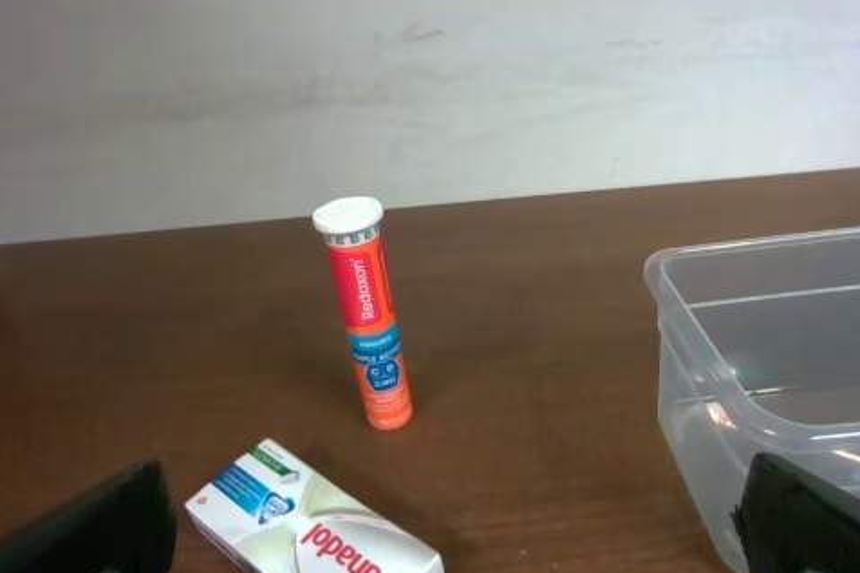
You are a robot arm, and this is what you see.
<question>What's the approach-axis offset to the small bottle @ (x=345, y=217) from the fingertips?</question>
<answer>The small bottle @ (x=345, y=217): 19.3 cm.</answer>
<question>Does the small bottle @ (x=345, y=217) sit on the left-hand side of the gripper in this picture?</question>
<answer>yes</answer>
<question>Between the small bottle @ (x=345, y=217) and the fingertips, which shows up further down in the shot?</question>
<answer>The fingertips are further down in the shot.</answer>
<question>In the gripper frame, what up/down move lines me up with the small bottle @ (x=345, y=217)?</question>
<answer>Move 2.3 cm down.</answer>
